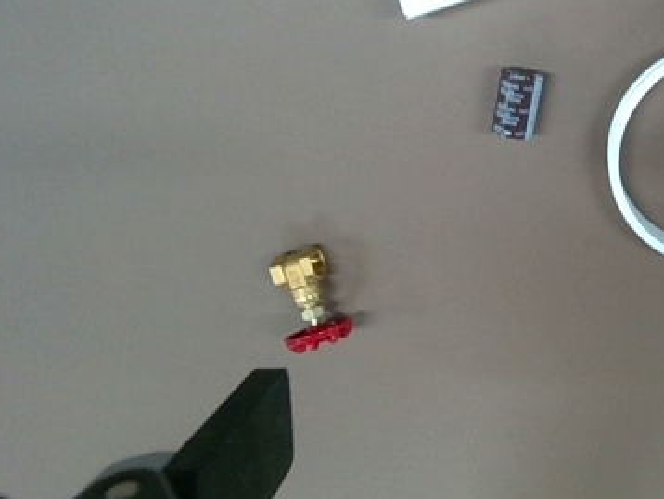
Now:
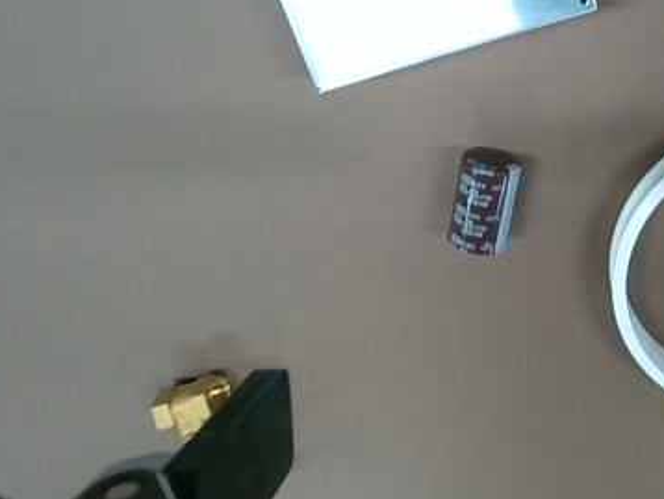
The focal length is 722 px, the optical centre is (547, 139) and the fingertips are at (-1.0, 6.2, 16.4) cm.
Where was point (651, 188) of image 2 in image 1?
[634, 90]
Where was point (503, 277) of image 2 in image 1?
[530, 163]
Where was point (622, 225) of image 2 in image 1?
[615, 121]
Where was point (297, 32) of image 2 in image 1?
out of view
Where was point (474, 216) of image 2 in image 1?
[510, 110]
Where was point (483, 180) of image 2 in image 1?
[517, 83]
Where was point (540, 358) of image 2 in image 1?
[558, 227]
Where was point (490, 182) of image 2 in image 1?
[522, 84]
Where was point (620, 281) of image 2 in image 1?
[614, 163]
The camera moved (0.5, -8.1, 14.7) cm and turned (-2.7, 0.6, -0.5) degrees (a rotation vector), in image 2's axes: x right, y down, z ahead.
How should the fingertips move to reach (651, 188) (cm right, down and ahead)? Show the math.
Same point in image 1: (634, 90)
Lens distortion: small
Without the rotation = (634, 90) rotated by (2.7, -0.6, 0.5) degrees = (627, 56)
Shift in y = 56 - 188 = -132 px
Pixels from centre = 56 - 139 = -83 px
Depth = (focal length · move down - pixels from centre · move ahead) / shift = (722 · (-8.1) - (-83) · 14.7) / (-132) = (-5848.2 - (-1220.1)) / (-132) = -4628.1 / (-132) = 35.1 cm
Right of the camera = (x - centre x) · depth / focal length = (651 - 547) · 35.1 / 722 = 5.1 cm
Down from the camera = (y - centre y) · depth / focal length = (188 - 139) · 35.1 / 722 = 2.4 cm
From the fingertips = (right, down, depth) - fingertips = (5.1, 2.4, 35.1) - (-1.0, 6.2, 16.4) = (6.1, -3.8, 18.7) cm
Between the fingers? no
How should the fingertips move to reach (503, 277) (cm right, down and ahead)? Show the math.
Same point in image 1: (530, 163)
Lens distortion: small
Without the rotation = (530, 163) rotated by (2.7, -0.6, 0.5) degrees = (522, 129)
Shift in y = 129 - 277 = -148 px
Pixels from centre = 129 - 139 = -10 px
Depth = (focal length · move down - pixels from centre · move ahead) / shift = (722 · (-8.1) - (-10) · 14.7) / (-148) = (-5848.2 - (-147)) / (-148) = -5701.2 / (-148) = 38.5 cm
Right of the camera = (x - centre x) · depth / focal length = (503 - 547) · 38.5 / 722 = -2.3 cm
Down from the camera = (y - centre y) · depth / focal length = (277 - 139) · 38.5 / 722 = 7.4 cm
From the fingertips = (right, down, depth) - fingertips = (-2.3, 7.4, 38.5) - (-1.0, 6.2, 16.4) = (-1.3, 1.2, 22.1) cm
Between the fingers? no
